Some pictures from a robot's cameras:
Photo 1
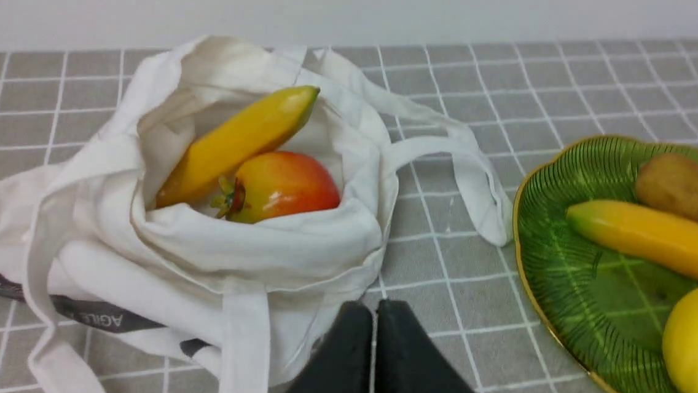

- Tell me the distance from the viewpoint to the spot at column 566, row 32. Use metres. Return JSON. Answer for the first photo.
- {"estimate_m": 0.597}
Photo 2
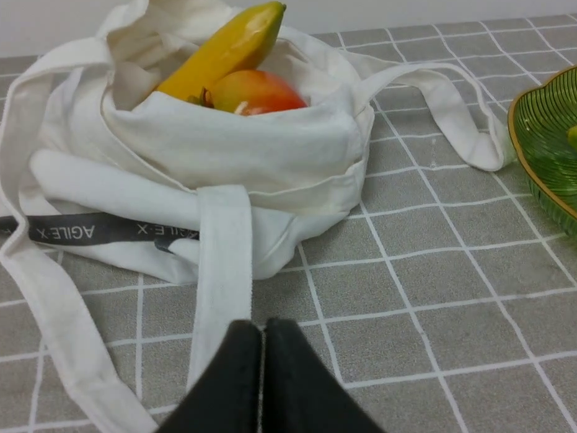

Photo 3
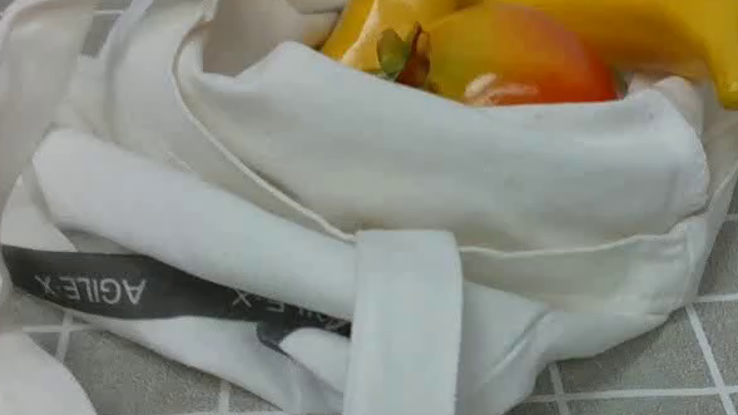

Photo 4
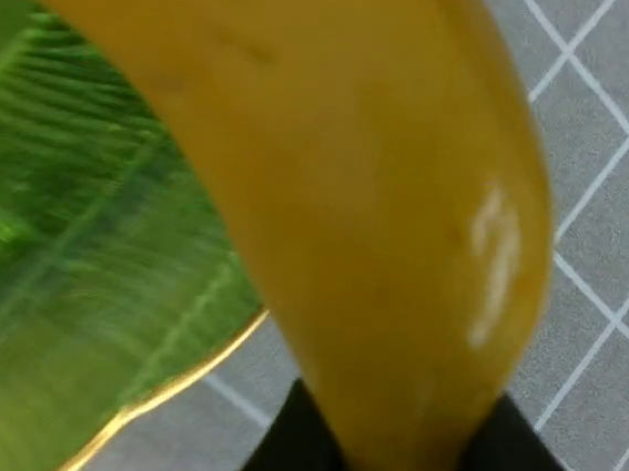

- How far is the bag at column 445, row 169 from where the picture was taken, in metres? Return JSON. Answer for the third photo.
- {"estimate_m": 0.306}
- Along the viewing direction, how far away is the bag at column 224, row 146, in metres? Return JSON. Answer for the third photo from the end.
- {"estimate_m": 0.300}
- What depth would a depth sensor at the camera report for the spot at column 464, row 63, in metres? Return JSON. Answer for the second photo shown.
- {"estimate_m": 0.521}
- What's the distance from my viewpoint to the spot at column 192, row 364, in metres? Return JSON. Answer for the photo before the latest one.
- {"estimate_m": 0.313}
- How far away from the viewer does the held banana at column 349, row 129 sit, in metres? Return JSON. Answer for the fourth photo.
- {"estimate_m": 0.088}
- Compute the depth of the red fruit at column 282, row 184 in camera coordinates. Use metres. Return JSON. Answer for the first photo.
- {"estimate_m": 0.352}
